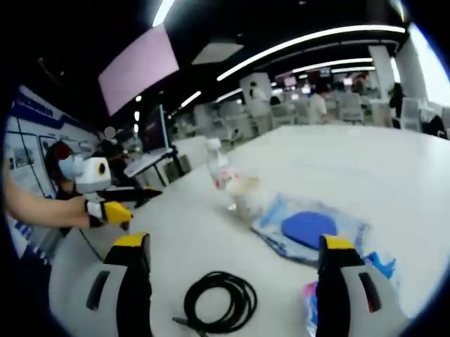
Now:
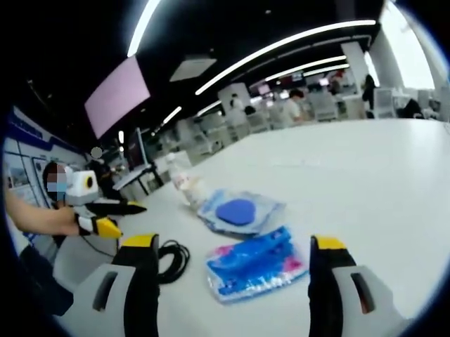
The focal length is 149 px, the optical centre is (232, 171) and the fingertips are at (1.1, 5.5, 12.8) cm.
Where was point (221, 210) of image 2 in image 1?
[290, 226]
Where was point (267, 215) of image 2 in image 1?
[357, 238]
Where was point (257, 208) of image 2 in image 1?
[340, 227]
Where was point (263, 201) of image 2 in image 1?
[345, 220]
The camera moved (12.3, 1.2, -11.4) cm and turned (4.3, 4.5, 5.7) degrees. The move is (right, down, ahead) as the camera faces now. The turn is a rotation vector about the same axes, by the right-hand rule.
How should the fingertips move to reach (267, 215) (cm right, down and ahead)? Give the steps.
In image 1: (357, 238)
Lens distortion: too large to triangulate
Estimated depth: about 27.7 cm
Right of the camera: about 6.9 cm
Down from the camera: about 8.6 cm
Offset = (right, down, depth) - fingertips = (6.9, 8.6, 27.7) - (1.1, 5.5, 12.8) = (5.8, 3.1, 14.9) cm
Between the fingers? no
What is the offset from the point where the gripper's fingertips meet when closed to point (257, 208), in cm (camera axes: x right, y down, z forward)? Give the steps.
In image 1: (340, 227)
Lens distortion: too large to triangulate
Estimated depth: about 31.6 cm
Right of the camera: about 5.6 cm
Down from the camera: about 8.1 cm
Offset = (right, down, depth) - fingertips = (5.6, 8.1, 31.6) - (1.1, 5.5, 12.8) = (4.5, 2.6, 18.8) cm
Between the fingers? no
